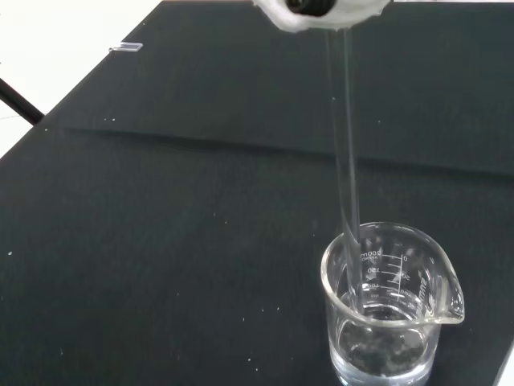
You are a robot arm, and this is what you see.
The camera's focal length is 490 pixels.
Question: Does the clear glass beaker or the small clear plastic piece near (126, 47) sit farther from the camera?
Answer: small clear plastic piece

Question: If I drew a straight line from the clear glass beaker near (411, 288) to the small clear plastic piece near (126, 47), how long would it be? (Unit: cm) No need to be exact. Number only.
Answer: 55

